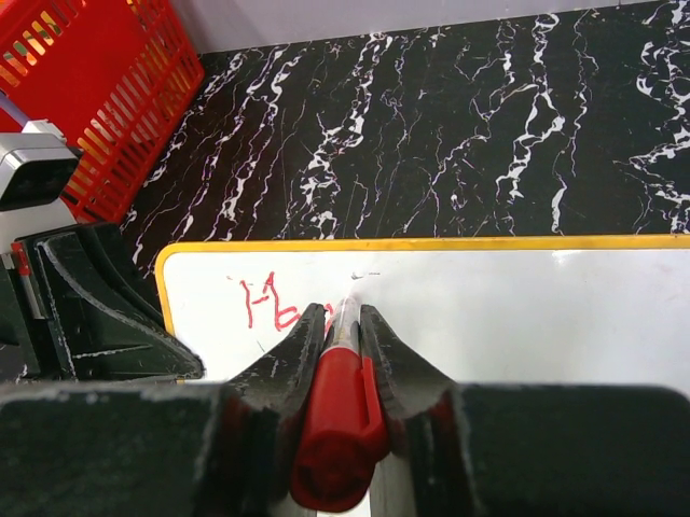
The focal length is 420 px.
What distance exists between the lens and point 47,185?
259 millimetres

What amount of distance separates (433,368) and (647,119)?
1.411 feet

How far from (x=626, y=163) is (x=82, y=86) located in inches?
22.29

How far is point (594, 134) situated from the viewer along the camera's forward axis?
15.79 inches

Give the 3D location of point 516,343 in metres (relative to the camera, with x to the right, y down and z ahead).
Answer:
(0.082, 0.039, 0.206)

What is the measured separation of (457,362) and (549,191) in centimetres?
24.2

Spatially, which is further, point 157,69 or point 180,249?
point 157,69

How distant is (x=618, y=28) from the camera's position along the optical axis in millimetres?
458

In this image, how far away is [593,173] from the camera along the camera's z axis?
1.249ft

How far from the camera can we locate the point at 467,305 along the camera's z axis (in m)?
0.210

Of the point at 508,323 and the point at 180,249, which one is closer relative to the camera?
the point at 508,323

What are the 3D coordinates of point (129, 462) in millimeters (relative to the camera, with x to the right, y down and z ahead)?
(-16, 14, 30)

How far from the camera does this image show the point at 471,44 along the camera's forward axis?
0.517 m

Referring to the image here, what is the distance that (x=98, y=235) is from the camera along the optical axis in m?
0.277

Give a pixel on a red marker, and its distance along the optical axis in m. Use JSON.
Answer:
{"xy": [336, 421], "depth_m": 0.068}

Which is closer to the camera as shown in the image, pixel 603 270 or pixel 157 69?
pixel 603 270

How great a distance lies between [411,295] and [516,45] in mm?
422

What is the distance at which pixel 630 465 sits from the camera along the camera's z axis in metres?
0.030
